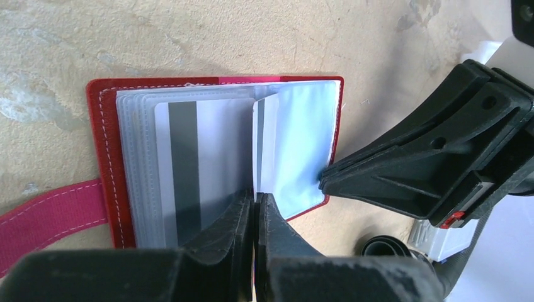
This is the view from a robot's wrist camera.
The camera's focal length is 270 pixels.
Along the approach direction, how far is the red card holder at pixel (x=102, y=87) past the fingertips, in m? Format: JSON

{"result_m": 0.009}

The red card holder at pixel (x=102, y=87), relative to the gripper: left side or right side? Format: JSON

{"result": "left"}

